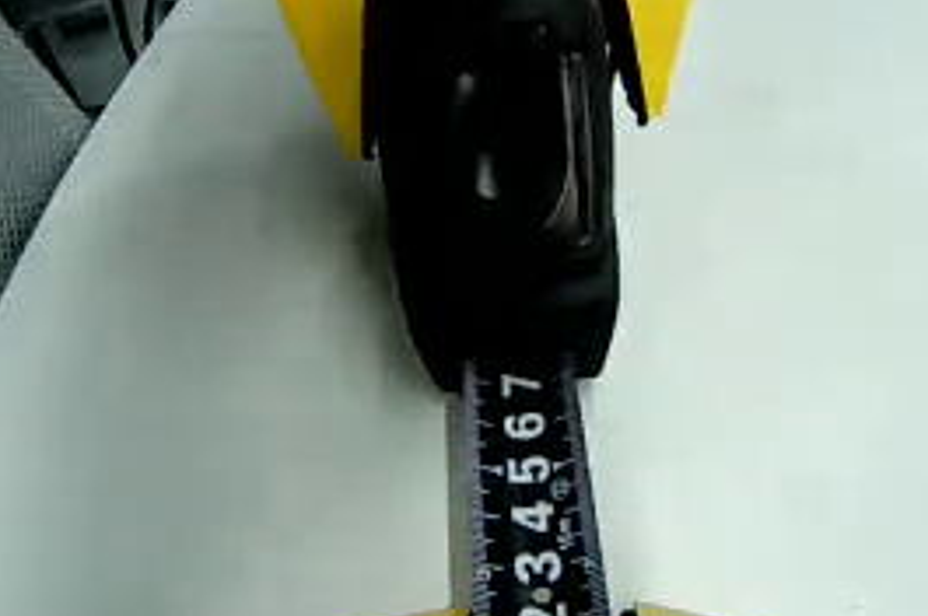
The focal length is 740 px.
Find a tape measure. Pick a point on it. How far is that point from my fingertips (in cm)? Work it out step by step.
Where the fingertips would meet: pixel (551, 604), depth ≈ 12.5 cm
Tape measure: pixel (537, 544), depth ≈ 12.5 cm
Ahead = object depth - fingertip depth = 12.5 - 12.5 = 0.0 cm
Right of the fingertips ≈ -0.3 cm
Down from the fingertips ≈ -1.2 cm
Total distance = sqrt(ahead^2 + right^2 + down^2) = sqrt(0.0^2 + (-0.3)^2 + (-1.2)^2) = 1.2 cm
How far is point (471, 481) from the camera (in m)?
0.133
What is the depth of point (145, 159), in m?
0.232
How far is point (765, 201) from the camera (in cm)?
20.0
